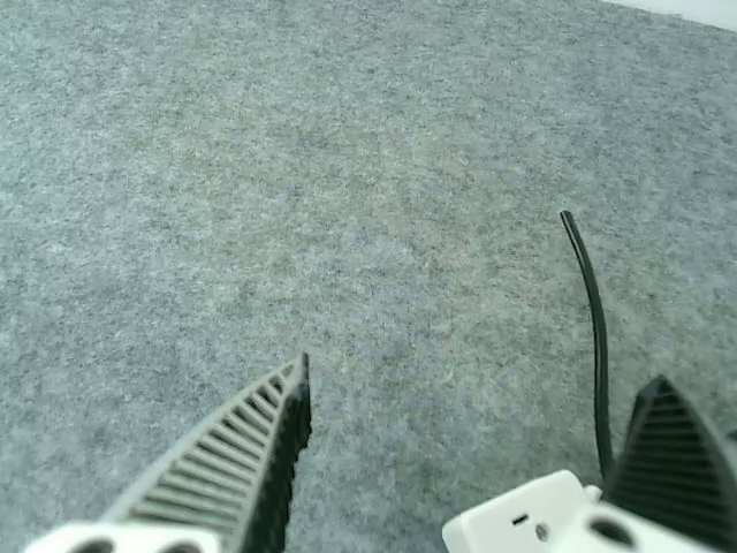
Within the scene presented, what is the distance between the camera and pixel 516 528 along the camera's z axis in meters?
0.161

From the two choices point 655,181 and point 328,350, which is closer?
point 328,350

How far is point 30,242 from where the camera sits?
0.241m

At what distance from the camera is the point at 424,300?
0.226 metres

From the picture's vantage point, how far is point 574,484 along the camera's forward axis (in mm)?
172

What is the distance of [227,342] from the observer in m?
0.217

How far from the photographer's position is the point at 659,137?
271 mm

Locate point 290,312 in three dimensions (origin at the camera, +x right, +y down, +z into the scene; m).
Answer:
(-0.032, 0.015, 0.223)

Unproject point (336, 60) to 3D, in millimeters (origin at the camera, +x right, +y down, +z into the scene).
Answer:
(-17, -126, 303)

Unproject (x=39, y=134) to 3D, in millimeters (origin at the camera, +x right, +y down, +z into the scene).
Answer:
(-172, -75, 275)

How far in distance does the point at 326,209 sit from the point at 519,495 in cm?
14.9

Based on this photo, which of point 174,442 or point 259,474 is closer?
point 259,474

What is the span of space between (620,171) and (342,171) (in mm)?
138

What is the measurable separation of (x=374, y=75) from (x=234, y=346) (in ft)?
0.574

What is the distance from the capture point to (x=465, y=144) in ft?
0.884

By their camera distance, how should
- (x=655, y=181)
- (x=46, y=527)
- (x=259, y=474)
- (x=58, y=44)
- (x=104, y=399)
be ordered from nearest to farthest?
(x=259, y=474), (x=46, y=527), (x=104, y=399), (x=655, y=181), (x=58, y=44)

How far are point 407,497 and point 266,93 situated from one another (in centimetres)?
21.9

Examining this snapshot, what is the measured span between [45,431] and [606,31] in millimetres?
356

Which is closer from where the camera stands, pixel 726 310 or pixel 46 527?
pixel 46 527

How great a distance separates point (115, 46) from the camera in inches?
12.20

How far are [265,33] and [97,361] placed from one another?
0.213m

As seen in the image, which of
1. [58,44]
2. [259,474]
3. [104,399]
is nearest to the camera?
[259,474]

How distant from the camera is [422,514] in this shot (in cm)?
18.4
